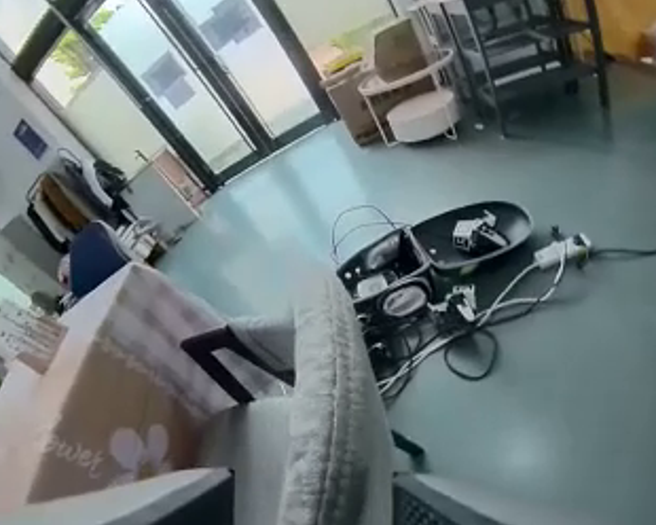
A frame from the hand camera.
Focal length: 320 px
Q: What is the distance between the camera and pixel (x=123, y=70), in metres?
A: 2.904
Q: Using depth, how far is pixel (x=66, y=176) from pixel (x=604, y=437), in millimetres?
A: 4550
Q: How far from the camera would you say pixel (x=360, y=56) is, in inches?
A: 106.8
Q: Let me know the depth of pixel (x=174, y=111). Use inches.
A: 128.4
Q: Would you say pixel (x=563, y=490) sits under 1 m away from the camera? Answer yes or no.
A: yes
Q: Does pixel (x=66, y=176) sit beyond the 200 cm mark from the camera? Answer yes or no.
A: yes
